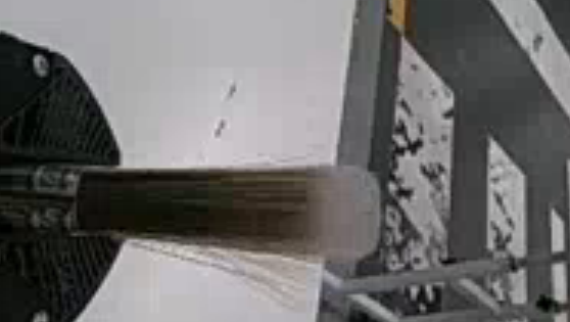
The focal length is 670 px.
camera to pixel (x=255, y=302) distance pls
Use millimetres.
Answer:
504 mm
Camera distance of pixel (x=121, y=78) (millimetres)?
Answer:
458 mm
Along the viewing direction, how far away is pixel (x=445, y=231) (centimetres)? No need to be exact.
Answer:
238 cm
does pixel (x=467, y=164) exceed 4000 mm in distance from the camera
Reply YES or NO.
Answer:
NO
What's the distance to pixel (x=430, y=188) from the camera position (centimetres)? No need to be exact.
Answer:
236 cm
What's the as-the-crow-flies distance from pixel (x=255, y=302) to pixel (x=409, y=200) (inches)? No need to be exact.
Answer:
70 in
